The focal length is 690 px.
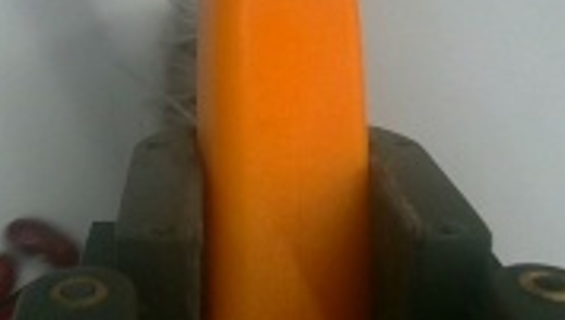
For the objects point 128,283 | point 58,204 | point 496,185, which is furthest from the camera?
point 496,185

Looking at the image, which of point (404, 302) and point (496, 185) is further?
point (496, 185)

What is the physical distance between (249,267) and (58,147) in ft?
0.274

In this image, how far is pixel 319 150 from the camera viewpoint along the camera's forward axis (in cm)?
8.6

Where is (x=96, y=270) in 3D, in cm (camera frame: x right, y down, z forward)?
(-2.1, 1.2, 7.4)

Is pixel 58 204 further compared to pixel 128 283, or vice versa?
pixel 58 204

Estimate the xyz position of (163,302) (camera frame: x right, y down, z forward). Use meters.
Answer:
(-0.013, 0.016, 0.074)

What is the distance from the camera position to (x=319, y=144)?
0.281 feet

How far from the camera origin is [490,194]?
8.25 inches

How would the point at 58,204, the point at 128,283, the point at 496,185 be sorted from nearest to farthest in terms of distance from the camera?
1. the point at 128,283
2. the point at 58,204
3. the point at 496,185

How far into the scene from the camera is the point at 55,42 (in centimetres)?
15.7

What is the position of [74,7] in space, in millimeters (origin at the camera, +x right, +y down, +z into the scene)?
(-49, -36, 161)

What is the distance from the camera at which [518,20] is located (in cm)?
22.8

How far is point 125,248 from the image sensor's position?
0.074 meters

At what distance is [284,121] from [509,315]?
3.3 cm

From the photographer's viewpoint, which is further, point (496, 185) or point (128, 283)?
point (496, 185)

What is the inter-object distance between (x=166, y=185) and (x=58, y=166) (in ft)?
0.248

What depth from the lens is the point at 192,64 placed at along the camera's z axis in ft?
0.564

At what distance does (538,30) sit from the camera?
9.12 inches

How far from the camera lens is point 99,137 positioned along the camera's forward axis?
0.157 meters

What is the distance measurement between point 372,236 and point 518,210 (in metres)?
0.138
